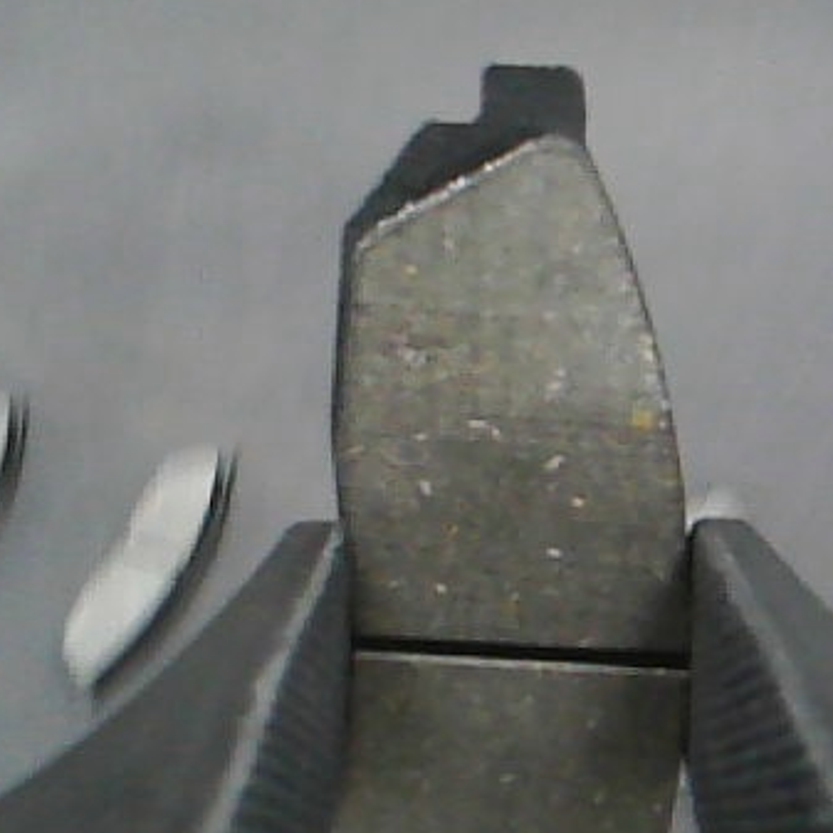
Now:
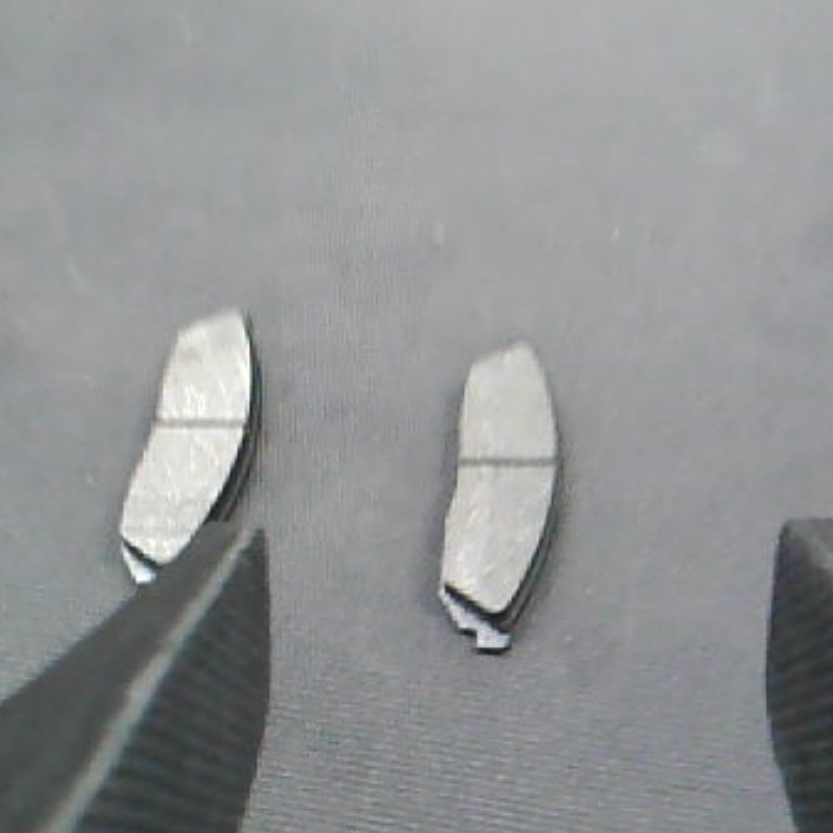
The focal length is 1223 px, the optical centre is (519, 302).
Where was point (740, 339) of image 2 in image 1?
out of view
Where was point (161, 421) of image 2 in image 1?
hidden
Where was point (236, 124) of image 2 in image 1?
hidden
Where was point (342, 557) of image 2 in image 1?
hidden
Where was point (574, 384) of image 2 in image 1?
[769, 533]
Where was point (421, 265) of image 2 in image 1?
hidden
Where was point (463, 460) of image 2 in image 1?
hidden
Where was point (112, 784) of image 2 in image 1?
on the gripper
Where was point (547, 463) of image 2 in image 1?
hidden
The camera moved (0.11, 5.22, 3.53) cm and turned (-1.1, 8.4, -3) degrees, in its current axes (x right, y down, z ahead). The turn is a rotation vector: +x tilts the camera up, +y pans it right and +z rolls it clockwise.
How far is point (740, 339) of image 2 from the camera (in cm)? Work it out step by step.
Match in image 1: out of view, so can't triangulate
Estimated depth ≈ 44.9 cm
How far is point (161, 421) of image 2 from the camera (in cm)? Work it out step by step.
Match in image 1: hidden, so can't triangulate
Estimated depth ≈ 42.6 cm
